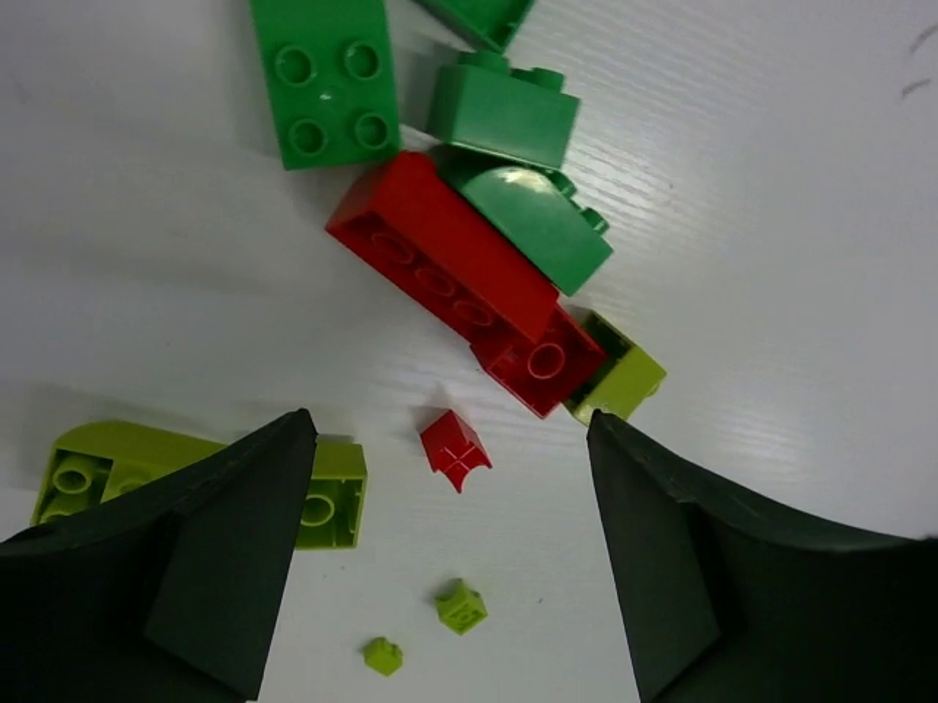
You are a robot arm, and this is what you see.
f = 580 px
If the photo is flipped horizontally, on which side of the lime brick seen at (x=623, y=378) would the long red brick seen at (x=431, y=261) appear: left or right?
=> right
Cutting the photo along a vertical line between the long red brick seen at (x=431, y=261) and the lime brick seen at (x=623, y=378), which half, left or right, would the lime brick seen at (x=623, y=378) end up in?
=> right
